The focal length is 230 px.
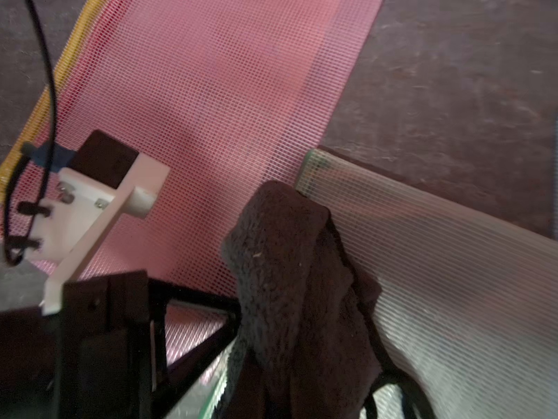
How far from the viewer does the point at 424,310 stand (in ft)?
0.52

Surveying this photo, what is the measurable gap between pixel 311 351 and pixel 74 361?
8.6cm

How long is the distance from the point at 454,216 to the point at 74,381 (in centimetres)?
21.6

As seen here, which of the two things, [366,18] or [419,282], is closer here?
[419,282]

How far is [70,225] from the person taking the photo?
5.06 inches

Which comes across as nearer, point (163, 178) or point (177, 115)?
point (163, 178)

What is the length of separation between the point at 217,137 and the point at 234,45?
8.1cm

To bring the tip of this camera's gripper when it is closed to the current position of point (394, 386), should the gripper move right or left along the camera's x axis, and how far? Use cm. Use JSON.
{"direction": "right", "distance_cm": 7.5}

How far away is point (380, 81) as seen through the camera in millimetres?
184

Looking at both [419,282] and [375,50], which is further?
[375,50]

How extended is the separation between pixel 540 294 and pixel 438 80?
0.495ft

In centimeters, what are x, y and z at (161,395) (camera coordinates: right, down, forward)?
(-5.7, 8.4, 11.5)

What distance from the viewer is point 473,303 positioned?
0.506 feet

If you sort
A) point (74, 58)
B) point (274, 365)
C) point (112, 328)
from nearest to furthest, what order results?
point (274, 365)
point (112, 328)
point (74, 58)

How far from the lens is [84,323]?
88 millimetres

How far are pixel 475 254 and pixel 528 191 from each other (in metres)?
0.05

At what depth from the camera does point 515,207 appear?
15.7 cm

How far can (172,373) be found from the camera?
127mm

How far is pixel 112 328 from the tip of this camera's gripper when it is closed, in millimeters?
67

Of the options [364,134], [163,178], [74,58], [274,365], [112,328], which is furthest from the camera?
[74,58]

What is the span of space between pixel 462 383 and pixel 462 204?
108mm

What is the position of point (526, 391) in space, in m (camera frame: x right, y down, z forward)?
(0.151, 0.103, 0.144)

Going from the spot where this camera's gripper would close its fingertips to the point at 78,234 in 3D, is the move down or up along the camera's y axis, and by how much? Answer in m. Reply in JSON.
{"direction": "up", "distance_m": 0.037}

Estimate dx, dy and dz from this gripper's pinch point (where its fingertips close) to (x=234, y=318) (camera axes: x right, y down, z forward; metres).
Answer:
(-0.032, 0.022, 0.071)

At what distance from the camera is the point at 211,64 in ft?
0.69

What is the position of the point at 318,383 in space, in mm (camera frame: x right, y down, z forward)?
(11, 47, 68)

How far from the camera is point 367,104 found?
184 mm
